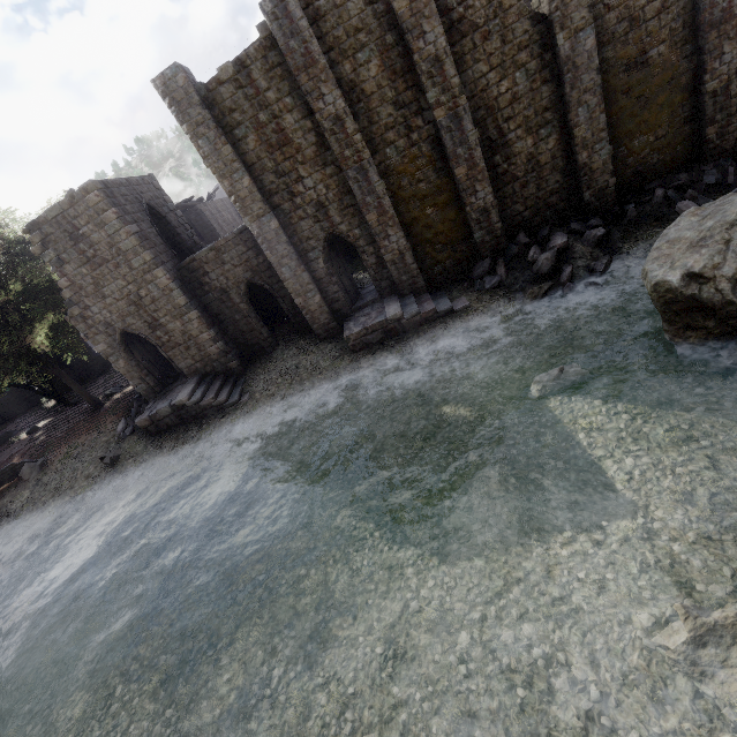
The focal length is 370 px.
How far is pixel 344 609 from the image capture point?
9.24 meters

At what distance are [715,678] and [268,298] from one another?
23.0 meters

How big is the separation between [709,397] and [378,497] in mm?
9397

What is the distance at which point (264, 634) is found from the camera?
31.5 ft

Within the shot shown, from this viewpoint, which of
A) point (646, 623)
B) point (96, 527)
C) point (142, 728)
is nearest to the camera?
point (646, 623)

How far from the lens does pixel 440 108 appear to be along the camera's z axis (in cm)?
1485

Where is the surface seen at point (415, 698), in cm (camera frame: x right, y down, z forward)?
(92, 645, 721)

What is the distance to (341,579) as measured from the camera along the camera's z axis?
9.90m

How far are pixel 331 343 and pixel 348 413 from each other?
5.32 m

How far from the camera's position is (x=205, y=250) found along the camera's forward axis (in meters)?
18.5

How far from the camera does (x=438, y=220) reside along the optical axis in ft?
56.9

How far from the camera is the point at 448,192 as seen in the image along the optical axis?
1672 cm

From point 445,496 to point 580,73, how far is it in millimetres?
16811

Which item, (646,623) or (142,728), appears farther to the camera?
(142,728)

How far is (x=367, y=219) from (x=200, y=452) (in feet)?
44.0

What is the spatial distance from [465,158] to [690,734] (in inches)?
697

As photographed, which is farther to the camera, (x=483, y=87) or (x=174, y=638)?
(x=483, y=87)

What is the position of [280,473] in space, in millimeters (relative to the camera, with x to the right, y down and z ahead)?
(-3436, 4115, 14457)

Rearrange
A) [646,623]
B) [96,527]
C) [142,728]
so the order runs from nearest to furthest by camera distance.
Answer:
[646,623], [142,728], [96,527]

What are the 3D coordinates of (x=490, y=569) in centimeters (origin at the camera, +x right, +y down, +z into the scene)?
(283, 465, 855)

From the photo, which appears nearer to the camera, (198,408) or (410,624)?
(410,624)

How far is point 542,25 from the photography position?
1399 centimetres

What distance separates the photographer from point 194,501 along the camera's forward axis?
1532cm
